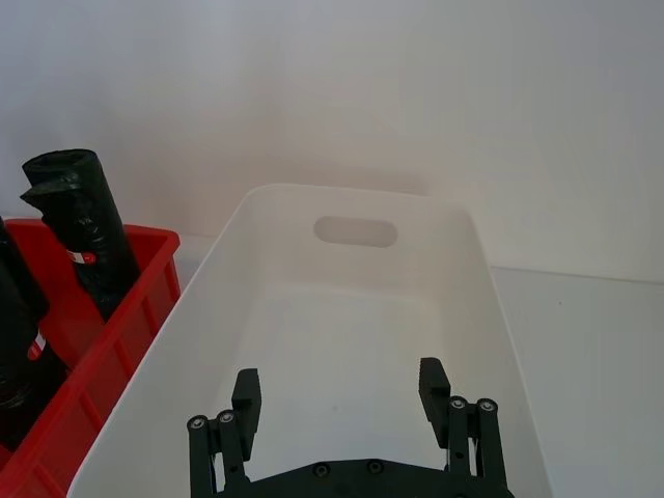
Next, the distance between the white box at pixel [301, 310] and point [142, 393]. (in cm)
~20.0 cm
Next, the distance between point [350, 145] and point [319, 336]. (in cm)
~18.9 cm
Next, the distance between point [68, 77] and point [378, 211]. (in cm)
~33.4 cm
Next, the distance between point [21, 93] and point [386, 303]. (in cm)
~43.2 cm
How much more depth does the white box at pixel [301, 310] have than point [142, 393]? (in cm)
~18.8 cm
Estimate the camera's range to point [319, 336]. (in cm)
~36.9 cm
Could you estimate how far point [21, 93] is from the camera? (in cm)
~41.9 cm
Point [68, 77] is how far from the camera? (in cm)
~40.3 cm
